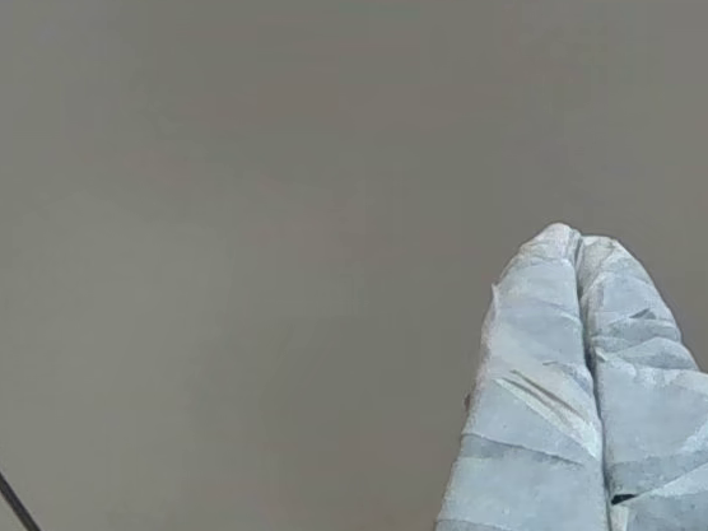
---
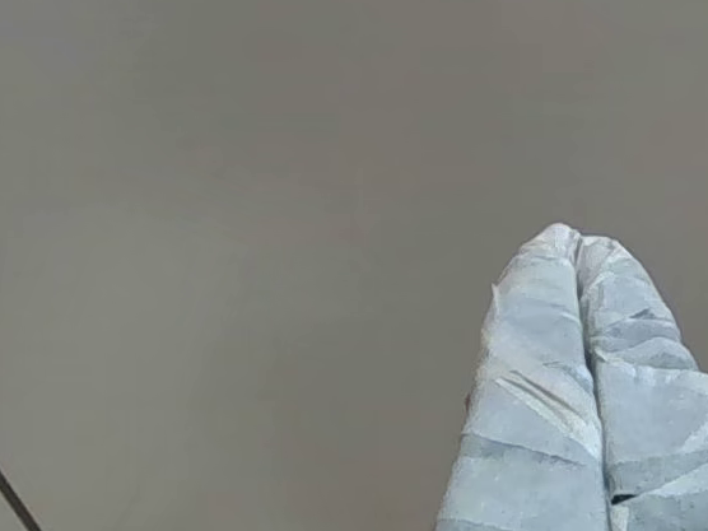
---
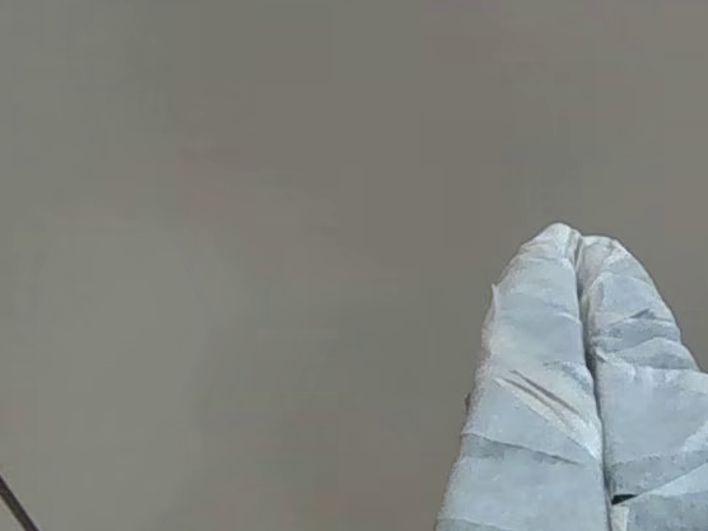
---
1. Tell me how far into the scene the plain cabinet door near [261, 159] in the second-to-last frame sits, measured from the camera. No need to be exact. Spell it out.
two hundred ninety millimetres
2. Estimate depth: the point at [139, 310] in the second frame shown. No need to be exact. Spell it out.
three hundred eighteen millimetres
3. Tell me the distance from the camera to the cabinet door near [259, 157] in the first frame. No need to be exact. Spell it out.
two hundred eighty-nine millimetres
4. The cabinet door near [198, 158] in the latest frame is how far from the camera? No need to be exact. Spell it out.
two hundred eighty-eight millimetres
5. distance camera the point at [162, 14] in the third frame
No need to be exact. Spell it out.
two hundred fifty-seven millimetres
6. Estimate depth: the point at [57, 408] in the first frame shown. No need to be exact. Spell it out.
three hundred thirty-three millimetres
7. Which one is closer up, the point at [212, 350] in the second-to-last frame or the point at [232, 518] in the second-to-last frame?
the point at [212, 350] in the second-to-last frame
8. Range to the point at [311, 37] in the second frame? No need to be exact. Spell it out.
two hundred sixty-seven millimetres
